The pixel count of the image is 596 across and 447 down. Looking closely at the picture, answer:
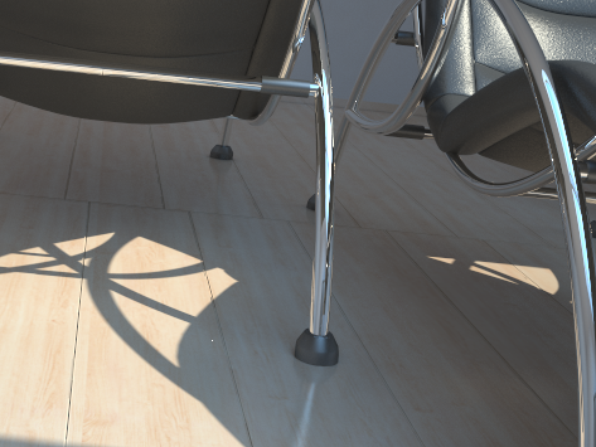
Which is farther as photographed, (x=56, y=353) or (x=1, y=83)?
(x=1, y=83)

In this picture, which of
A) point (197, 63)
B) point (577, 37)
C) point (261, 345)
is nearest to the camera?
point (261, 345)

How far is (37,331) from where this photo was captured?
1827 mm

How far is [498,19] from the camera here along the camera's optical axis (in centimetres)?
234

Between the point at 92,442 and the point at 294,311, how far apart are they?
2.37 ft

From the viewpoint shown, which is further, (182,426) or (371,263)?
(371,263)

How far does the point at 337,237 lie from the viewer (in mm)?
2740

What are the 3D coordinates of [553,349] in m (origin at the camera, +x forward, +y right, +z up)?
(2.14, 0.46, -0.23)

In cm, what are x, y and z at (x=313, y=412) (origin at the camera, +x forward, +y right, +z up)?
(168, 2, -28)

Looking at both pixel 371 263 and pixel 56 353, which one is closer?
pixel 56 353

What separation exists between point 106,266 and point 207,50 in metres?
0.48

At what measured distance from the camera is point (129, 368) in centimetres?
174

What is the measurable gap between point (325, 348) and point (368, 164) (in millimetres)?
1961

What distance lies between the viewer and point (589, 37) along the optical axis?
2.41 m

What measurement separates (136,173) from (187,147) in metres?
0.51

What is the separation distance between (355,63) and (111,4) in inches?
125

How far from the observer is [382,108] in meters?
5.19

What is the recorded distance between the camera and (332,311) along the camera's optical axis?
2167 millimetres

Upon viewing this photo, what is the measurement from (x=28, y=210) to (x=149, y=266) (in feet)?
1.49

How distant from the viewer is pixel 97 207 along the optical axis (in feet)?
8.86

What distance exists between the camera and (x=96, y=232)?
8.13 ft

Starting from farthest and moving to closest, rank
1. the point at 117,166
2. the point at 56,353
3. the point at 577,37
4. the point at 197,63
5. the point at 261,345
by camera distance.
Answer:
the point at 117,166 > the point at 577,37 > the point at 197,63 > the point at 261,345 > the point at 56,353

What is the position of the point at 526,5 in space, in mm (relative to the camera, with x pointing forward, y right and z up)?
(2404, 479, 462)
